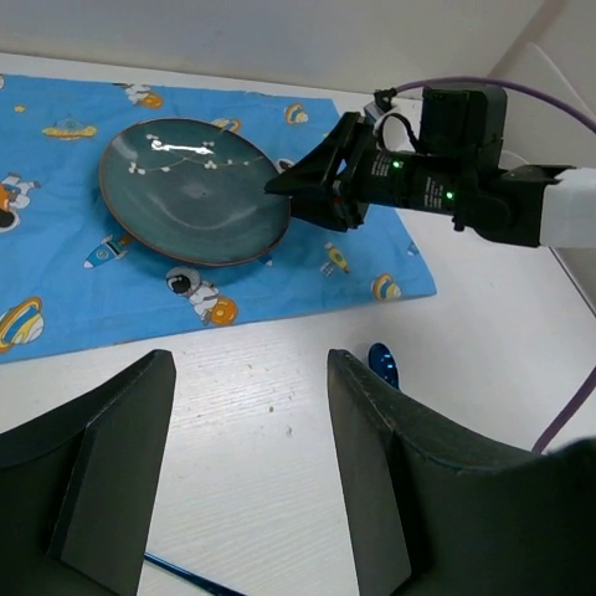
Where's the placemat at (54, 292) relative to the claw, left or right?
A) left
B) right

A

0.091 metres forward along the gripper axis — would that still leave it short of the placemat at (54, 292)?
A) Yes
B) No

A

